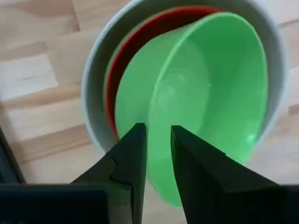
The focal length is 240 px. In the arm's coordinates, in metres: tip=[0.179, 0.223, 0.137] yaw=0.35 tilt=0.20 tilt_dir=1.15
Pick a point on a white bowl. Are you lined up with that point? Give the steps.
White bowl: pixel (98, 68)
Spot straight below the gripper: (128, 83)
Offset right in the picture ≈ -0.031 m
Offset up in the picture ≈ 0.015 m
Picture right, in the arm's axes = (cos(yaw), sin(yaw)) = (cos(0.35), sin(0.35)) = (0.939, 0.343)
Picture up, in the arm's axes = (-sin(yaw), cos(yaw)) = (-0.343, 0.939)
Move = offset right * picture right + offset up * picture up = -0.031 * (0.939, 0.343) + 0.015 * (-0.343, 0.939) = (-0.034, 0.003) m
Goal = tip + move = (0.179, 0.223) + (-0.034, 0.003) = (0.145, 0.226) m
Distance to move = sqrt((-0.034)^2 + 0.003^2) = 0.034 m
Lined up (within 0.02 m)? 0.034 >= 0.02, so no
